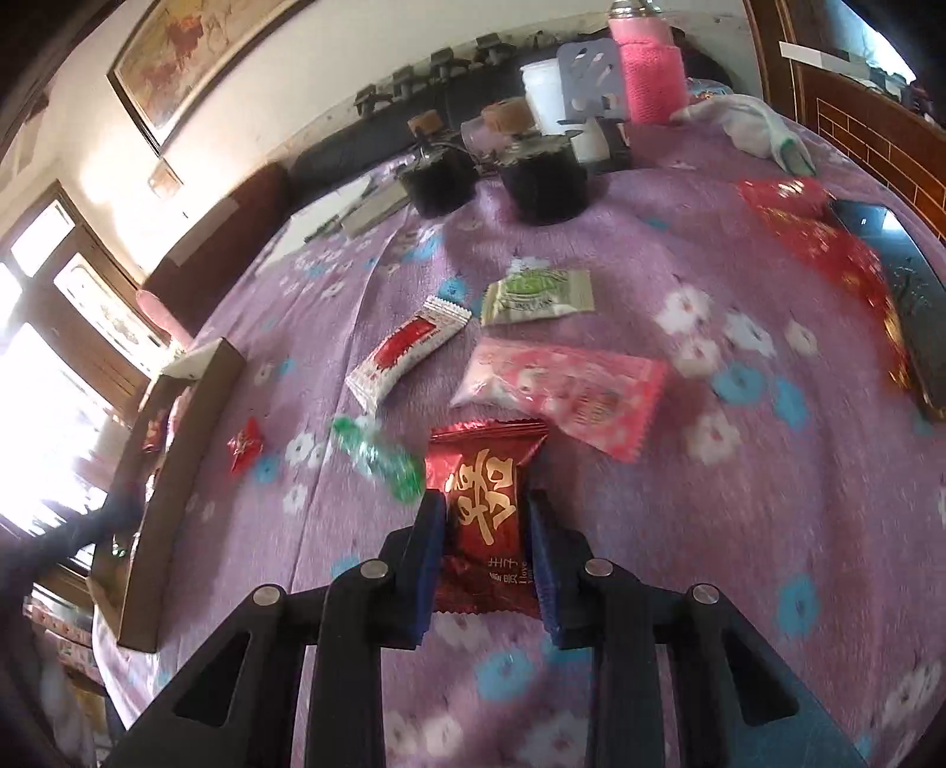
The estimated depth of the small red sweet at (244, 446) from the camera is 20 centimeters.
In the real world, the longest dimension of the green snack packet at (530, 294) is about 6 centimeters.
The distance between the camera and the green snack packet at (530, 294) comes out to 18 centimeters.
